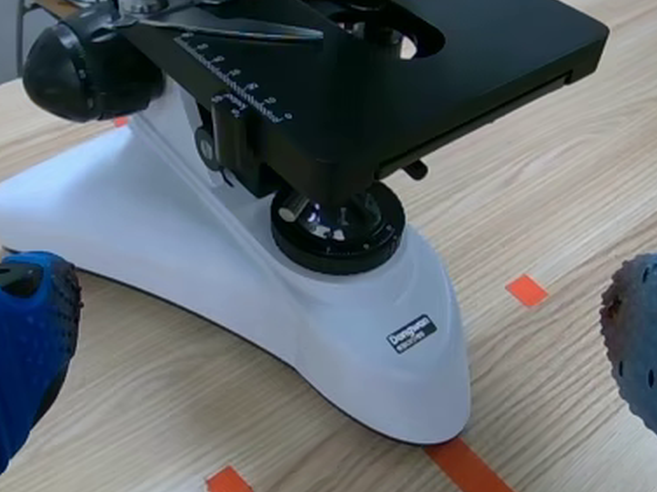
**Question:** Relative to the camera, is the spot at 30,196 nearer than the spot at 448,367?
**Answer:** no

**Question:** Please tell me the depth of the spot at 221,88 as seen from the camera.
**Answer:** approximately 238 mm

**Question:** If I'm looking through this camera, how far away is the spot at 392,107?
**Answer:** approximately 227 mm

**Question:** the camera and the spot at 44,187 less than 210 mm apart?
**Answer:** no

